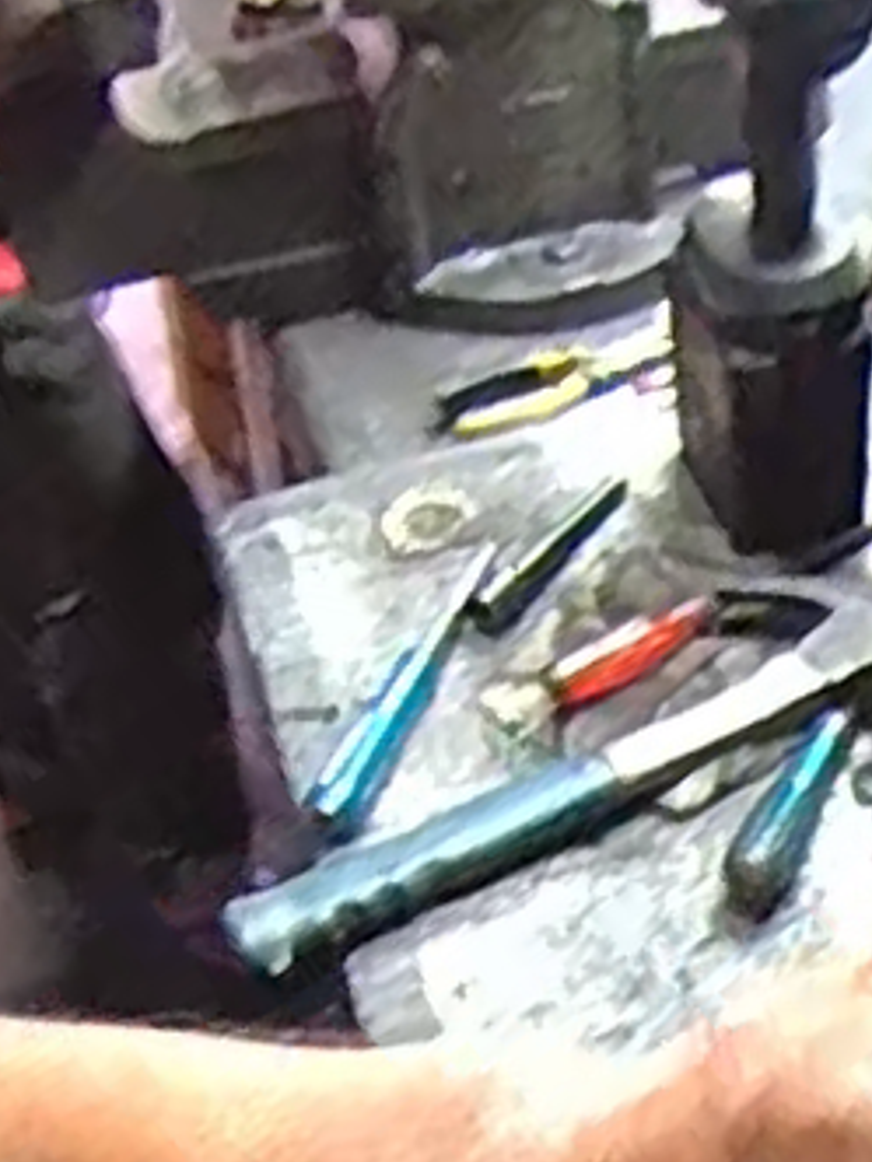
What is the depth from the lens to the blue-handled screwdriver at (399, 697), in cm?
93.6
